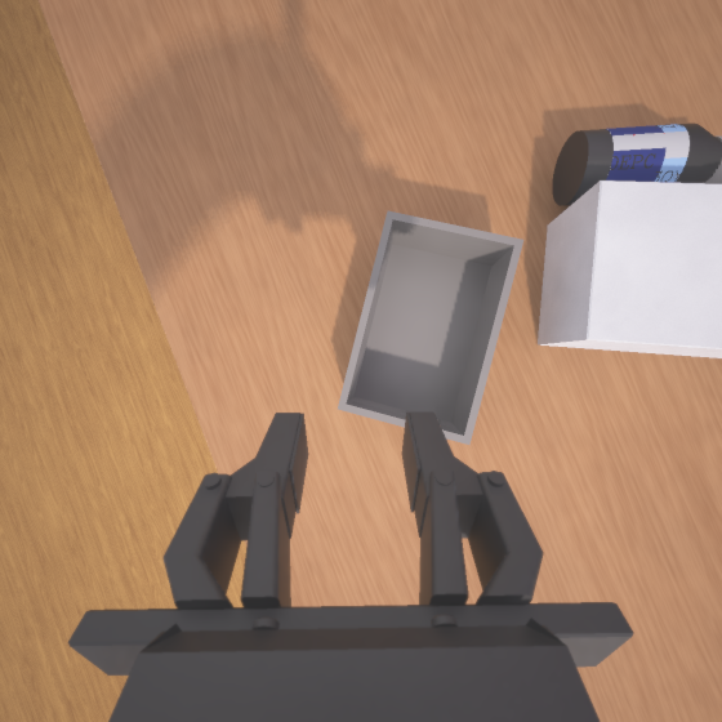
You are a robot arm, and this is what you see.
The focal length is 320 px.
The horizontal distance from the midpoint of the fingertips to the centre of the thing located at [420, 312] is 6.4 cm.
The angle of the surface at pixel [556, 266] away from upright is 0 degrees.
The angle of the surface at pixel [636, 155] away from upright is 76 degrees.
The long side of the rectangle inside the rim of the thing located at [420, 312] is 12.7 cm.
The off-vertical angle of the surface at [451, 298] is 90 degrees.
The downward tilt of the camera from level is 85 degrees.
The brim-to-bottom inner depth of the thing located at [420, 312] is 4.5 cm.
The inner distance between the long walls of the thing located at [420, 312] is 8.0 cm.
